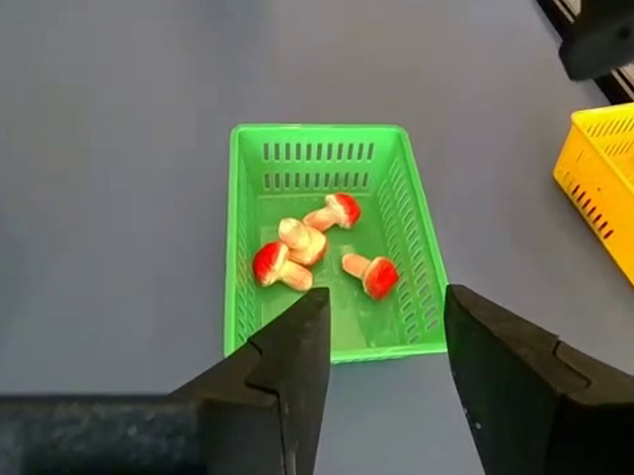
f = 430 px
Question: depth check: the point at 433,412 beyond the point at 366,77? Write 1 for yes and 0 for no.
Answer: 0

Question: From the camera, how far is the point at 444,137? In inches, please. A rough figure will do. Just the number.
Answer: 14

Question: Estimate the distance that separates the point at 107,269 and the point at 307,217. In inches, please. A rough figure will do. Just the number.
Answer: 5

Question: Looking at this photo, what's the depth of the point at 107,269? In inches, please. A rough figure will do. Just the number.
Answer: 11

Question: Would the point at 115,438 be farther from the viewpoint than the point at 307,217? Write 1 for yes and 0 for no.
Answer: 0

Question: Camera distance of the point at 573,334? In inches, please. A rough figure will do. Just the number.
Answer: 11

